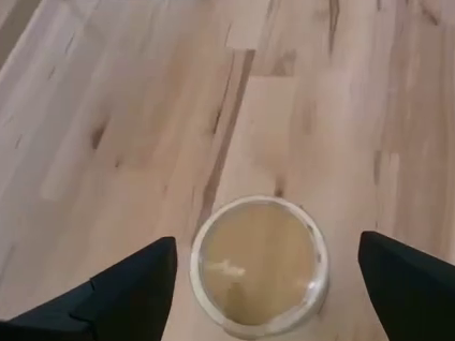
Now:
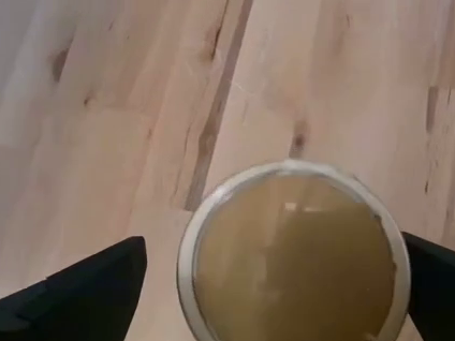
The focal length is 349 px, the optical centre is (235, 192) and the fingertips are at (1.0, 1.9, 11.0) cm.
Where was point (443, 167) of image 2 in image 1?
[388, 209]
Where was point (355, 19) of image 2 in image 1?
[320, 106]
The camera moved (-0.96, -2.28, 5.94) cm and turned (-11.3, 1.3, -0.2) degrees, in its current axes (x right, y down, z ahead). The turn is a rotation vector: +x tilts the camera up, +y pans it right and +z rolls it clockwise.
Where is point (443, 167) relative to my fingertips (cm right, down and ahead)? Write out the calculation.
Same point in image 1: (388, 209)
Lens distortion: small
Without the rotation = (388, 209) rotated by (11.3, -1.3, 0.2) degrees = (380, 140)
Shift in x = 380 − 443 = -63 px
Pixels from centre = 380 − 235 = 145 px
Depth = (focal length × move right − pixels from centre × move ahead) ÷ shift = (349 × (-0.96) − 145 × 5.94) ÷ (-63) = (-335.04 − 861.3) ÷ (-63) = -1196.34 ÷ (-63) = 19.0 cm
Right of the camera = (x − centre x) × depth ÷ focal length = (443 − 235) × 19.0 ÷ 349 = 11.3 cm
Down from the camera = (y − centre y) × depth ÷ focal length = (167 − 192) × 19.0 ÷ 349 = -1.4 cm
From the fingertips = (right, down, depth) − fingertips = (11.3, -1.4, 19.0) − (1.0, 1.9, 11.0) = (10.3, -3.3, 8.0) cm
If I closed now, would that point be between the fingertips? no
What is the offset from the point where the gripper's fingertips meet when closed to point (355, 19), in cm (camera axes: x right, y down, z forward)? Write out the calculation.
Same point in image 1: (320, 106)
Lens distortion: small
Without the rotation = (320, 106) rotated by (11.3, -1.3, 0.2) degrees = (318, 29)
Shift in x = 318 − 355 = -37 px
Pixels from centre = 318 − 235 = 83 px
Depth = (focal length × move right − pixels from centre × move ahead) ÷ shift = (349 × (-0.96) − 83 × 5.94) ÷ (-37) = (-335.04 − 493.02) ÷ (-37) = -828.06 ÷ (-37) = 22.4 cm
Right of the camera = (x − centre x) × depth ÷ focal length = (355 − 235) × 22.4 ÷ 349 = 7.7 cm
Down from the camera = (y − centre y) × depth ÷ focal length = (19 − 192) × 22.4 ÷ 349 = -11.1 cm
From the fingertips = (right, down, depth) − fingertips = (7.7, -11.1, 22.4) − (1.0, 1.9, 11.0) = (6.7, -13.0, 11.4) cm
If I closed now, would that point be between the fingertips? no
